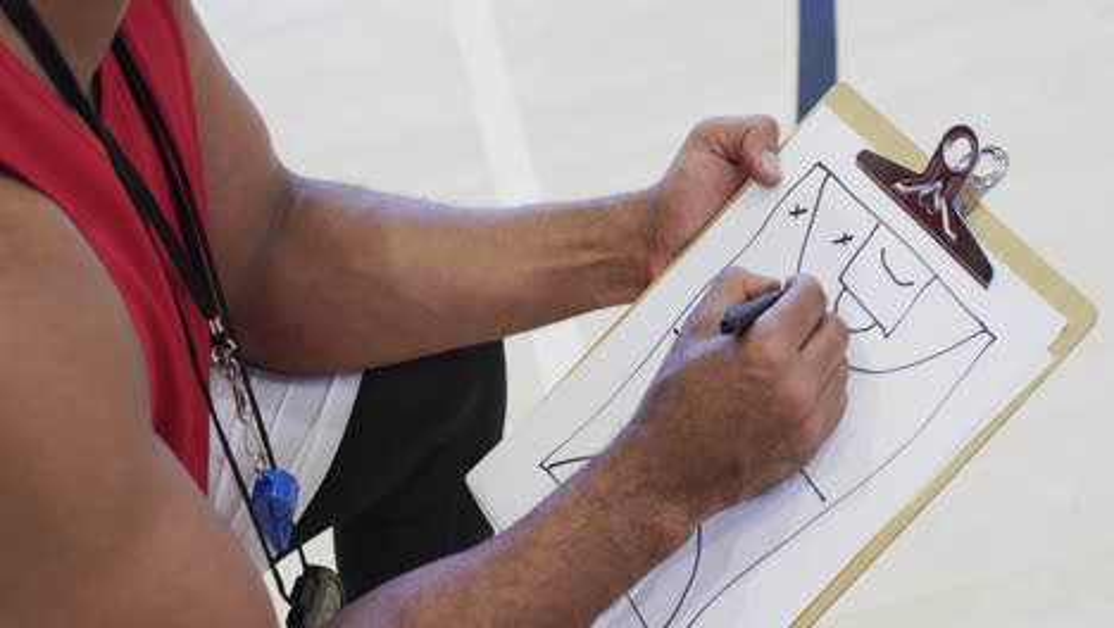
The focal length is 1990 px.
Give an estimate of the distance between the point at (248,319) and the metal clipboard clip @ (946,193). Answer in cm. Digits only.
49.8
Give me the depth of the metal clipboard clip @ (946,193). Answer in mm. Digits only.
1216
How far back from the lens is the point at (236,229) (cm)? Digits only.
135.7
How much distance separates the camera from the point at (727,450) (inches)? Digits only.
46.5
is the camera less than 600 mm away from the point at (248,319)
no
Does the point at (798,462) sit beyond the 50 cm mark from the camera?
yes
